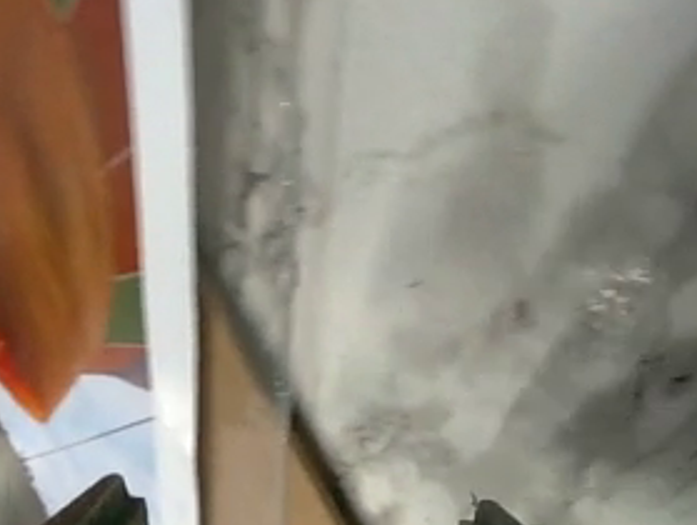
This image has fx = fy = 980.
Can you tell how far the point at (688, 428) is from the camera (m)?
0.13 meters

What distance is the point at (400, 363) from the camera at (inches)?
6 inches

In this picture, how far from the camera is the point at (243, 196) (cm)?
17 centimeters

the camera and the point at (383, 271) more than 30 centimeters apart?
No

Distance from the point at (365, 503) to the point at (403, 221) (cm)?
7 centimeters

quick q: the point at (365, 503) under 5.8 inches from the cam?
No

